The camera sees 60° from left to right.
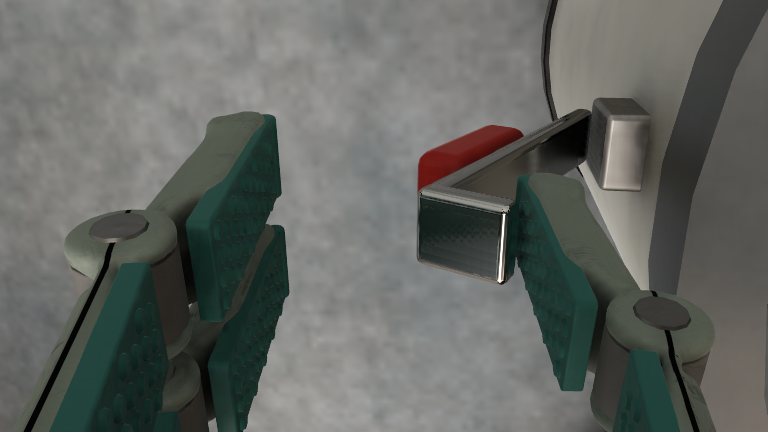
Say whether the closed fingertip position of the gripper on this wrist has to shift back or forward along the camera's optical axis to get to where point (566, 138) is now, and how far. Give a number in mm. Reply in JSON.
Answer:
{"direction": "forward", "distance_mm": 69}

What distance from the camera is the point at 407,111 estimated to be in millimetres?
605

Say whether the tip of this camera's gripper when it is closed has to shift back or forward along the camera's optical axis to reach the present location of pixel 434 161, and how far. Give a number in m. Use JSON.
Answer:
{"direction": "forward", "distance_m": 0.032}

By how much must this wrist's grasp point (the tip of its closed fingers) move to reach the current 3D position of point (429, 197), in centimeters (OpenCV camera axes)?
(0.7, -1.1, 0.8)

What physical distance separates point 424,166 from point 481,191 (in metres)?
0.017

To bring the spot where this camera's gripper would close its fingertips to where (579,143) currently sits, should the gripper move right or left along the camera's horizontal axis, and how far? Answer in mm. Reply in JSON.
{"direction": "right", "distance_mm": 60}

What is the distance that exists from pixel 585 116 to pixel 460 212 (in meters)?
0.096

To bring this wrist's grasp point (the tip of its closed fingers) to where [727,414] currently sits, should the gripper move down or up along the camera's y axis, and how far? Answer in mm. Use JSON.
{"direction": "down", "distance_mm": 37}

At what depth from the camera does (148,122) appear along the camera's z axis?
0.644m

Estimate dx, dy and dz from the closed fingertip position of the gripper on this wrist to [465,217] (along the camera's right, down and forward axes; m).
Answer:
(0.014, -0.006, 0.005)

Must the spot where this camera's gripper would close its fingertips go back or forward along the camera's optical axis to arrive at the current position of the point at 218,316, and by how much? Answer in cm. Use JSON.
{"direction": "back", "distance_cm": 2.9}

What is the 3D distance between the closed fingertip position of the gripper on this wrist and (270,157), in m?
0.032

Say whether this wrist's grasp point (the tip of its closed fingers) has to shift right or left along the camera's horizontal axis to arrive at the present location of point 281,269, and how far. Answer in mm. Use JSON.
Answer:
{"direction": "left", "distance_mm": 25}

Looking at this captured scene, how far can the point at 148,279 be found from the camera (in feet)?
0.282

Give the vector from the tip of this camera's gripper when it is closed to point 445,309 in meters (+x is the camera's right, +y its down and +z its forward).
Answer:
(0.059, 0.087, 0.538)

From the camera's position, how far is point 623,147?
200mm

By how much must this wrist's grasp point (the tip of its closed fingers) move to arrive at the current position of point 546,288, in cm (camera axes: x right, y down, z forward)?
(2.6, 0.6, -1.5)

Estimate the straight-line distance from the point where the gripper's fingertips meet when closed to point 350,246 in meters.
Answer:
0.530

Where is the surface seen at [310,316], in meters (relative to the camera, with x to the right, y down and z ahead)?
(-0.076, 0.104, 0.695)
